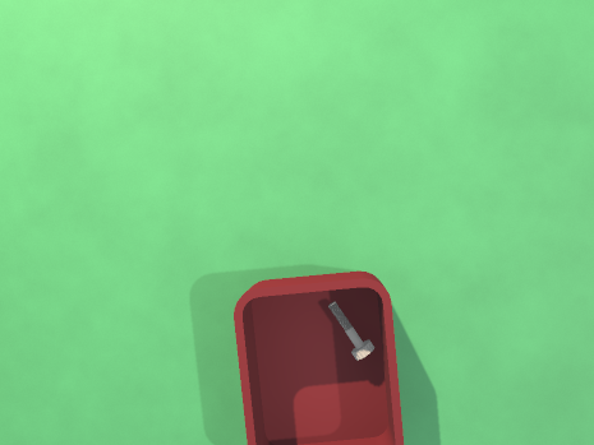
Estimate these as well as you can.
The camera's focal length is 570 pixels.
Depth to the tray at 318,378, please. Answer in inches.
It's roughly 14.6 in from the lens.
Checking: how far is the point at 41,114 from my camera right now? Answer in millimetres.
Approximately 381 mm.
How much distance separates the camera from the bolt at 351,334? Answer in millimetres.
The bolt at 351,334 sits about 359 mm away.
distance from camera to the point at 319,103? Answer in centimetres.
37.1 cm, roughly.
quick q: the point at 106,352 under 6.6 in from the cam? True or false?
False.
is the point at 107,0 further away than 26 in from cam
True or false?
False.
